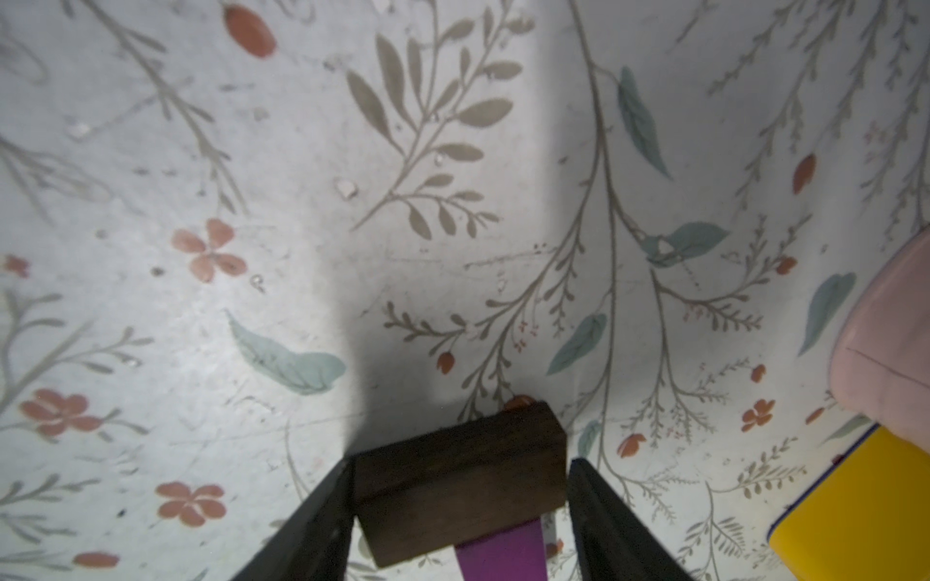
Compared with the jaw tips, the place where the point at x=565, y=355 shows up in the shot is higher.
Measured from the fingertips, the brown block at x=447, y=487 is 0.011 m away.
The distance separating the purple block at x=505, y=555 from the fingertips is 0.032 m.
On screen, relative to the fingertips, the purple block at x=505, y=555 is lower.
